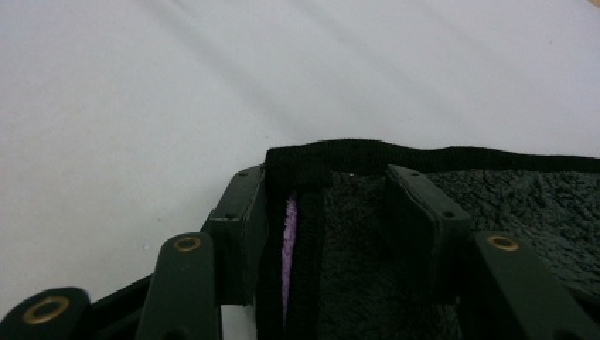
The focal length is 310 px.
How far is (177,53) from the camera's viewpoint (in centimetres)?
14.0

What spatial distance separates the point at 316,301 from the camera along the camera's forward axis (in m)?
0.09

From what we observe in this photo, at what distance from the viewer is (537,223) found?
4.33 inches

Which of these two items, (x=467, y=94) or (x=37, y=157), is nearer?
(x=37, y=157)

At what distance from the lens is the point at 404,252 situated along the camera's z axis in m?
0.08

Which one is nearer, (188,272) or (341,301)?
(188,272)

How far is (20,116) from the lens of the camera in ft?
0.38

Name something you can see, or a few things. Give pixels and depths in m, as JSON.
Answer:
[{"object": "cloth", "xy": [425, 160], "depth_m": 0.115}]

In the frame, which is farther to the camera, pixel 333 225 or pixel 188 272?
pixel 333 225

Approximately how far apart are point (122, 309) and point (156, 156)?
68 mm

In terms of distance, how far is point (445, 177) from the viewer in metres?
0.12

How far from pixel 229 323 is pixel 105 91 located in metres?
0.10

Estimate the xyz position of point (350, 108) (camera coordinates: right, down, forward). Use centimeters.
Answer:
(2.3, -2.8, 14.2)

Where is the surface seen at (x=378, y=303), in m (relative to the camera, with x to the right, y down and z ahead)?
(0.023, 0.039, 0.088)

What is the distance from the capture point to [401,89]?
153 mm

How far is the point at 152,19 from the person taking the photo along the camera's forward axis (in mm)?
146

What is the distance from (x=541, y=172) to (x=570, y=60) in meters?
0.12
